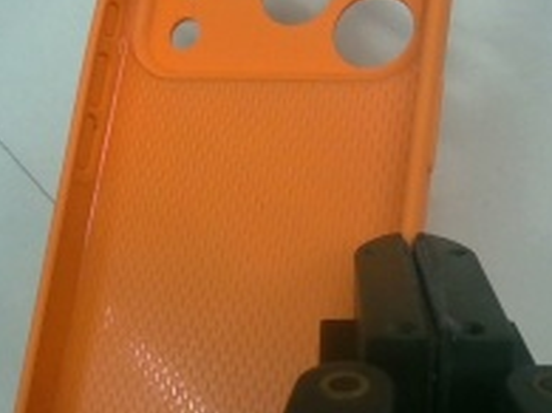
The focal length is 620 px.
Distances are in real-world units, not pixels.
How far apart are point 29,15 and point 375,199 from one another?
0.428ft

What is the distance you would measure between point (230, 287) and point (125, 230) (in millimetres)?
32

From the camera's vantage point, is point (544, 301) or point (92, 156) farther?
point (92, 156)

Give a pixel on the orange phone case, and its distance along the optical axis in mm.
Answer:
[236, 202], 136 mm

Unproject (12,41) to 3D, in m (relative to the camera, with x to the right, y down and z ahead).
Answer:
(-0.076, -0.048, 0.195)

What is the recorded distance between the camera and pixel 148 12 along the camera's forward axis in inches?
6.50

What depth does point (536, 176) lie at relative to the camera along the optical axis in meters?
0.140

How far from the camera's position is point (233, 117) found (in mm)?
144

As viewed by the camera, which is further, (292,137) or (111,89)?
(111,89)

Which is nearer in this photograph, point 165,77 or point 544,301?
point 544,301

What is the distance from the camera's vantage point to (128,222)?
0.482 feet

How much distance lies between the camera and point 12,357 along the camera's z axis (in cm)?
16.1

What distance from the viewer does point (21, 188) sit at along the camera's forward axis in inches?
6.98

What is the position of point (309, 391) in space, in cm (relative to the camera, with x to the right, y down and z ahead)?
(0.4, 2.1, 7.0)

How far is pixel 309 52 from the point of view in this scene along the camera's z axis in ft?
0.462

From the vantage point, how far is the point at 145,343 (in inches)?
5.27

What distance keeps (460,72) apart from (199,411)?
102 mm

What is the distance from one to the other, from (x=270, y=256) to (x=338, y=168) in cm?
2.3
